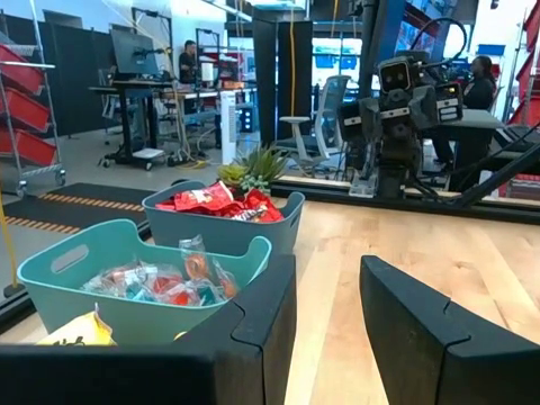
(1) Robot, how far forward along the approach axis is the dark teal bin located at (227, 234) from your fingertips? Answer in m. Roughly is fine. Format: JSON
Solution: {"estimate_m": 0.30}
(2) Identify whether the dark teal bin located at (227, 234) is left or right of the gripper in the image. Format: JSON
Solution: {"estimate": "left"}
